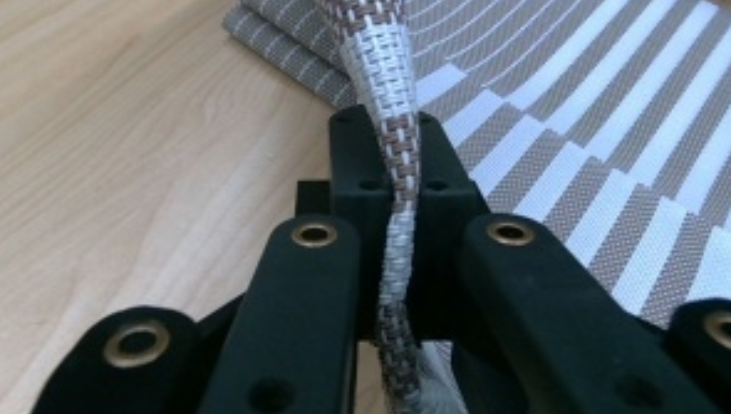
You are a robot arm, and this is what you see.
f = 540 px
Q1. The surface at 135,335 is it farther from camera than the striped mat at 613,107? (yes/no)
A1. no

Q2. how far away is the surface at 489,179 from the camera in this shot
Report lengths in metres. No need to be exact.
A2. 0.25 metres, roughly.

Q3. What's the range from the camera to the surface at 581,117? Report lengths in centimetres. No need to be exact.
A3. Estimated at 29 centimetres.

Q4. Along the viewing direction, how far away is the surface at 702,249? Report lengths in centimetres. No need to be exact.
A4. That's 24 centimetres.

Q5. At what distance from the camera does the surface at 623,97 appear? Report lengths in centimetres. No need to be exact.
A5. Its depth is about 30 centimetres.

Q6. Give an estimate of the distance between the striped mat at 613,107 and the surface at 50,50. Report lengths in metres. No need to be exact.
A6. Somewhere around 0.32 metres.

